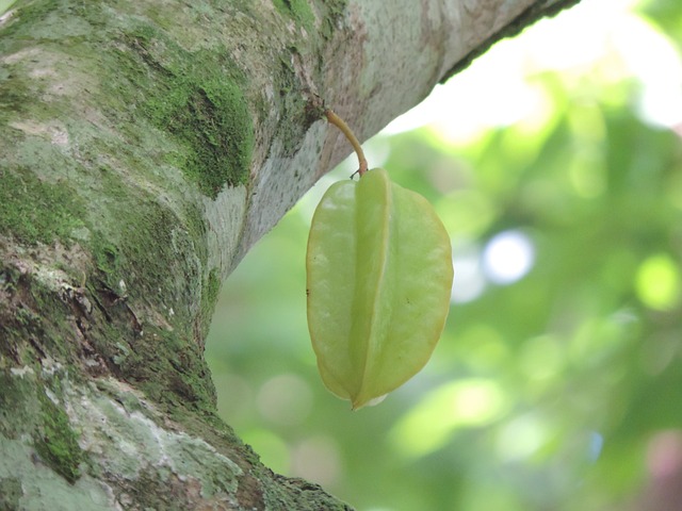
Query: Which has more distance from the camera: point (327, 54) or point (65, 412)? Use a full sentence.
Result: Comparing point (327, 54) and point (65, 412), the more distant object is point (327, 54).
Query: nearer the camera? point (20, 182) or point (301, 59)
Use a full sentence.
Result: Comparing point (20, 182) and point (301, 59), the smaller distance from the camera belongs to point (20, 182).
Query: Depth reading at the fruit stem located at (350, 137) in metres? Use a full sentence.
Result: Along the camera's viewing axis, the fruit stem located at (350, 137) is 0.534 m out.
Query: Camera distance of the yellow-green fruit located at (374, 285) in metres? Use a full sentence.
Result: In this image, the depth of the yellow-green fruit located at (374, 285) is roughly 0.510 m.
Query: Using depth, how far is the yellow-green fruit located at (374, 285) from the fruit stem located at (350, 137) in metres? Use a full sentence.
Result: Measured point to point, the yellow-green fruit located at (374, 285) and the fruit stem located at (350, 137) are 0.059 m apart.
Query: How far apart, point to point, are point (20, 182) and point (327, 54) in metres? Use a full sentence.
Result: The Euclidean distance from point (20, 182) to point (327, 54) measures 0.152 m.
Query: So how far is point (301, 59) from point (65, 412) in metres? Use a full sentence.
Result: The straight-line distance between point (301, 59) and point (65, 412) is 0.174 m.
